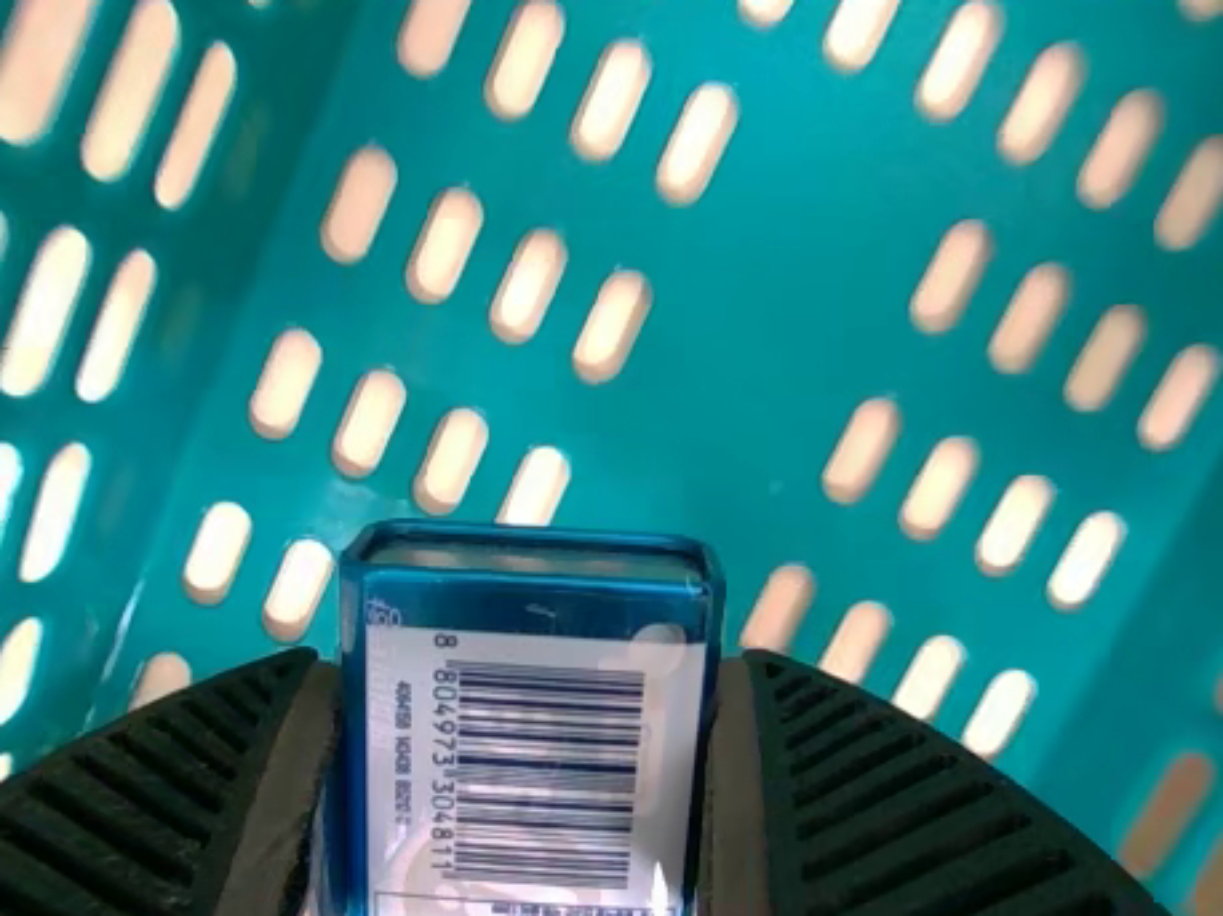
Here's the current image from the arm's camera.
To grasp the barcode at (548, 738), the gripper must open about 2 cm.
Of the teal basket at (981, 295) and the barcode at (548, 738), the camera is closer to the barcode.
